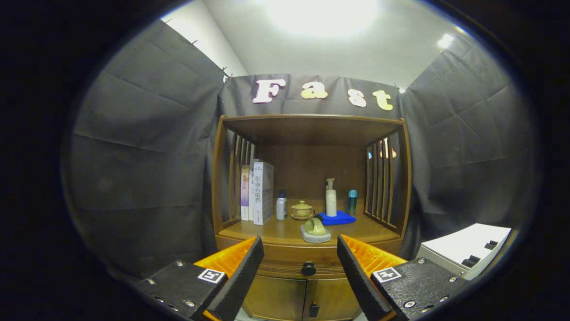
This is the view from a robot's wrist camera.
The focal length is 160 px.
distance from the teal bottle at (353, 202) to the spot at (376, 131) is roughly 34.0 centimetres
The distance from the camera to the pump bottle at (330, 197) minus the distance to the countertop stand books at (258, 192) comes out to 8.9 centimetres.
Between the blue cloth at (337, 217) and the spot at (214, 95), the greater distance from the camera belongs to the spot at (214, 95).
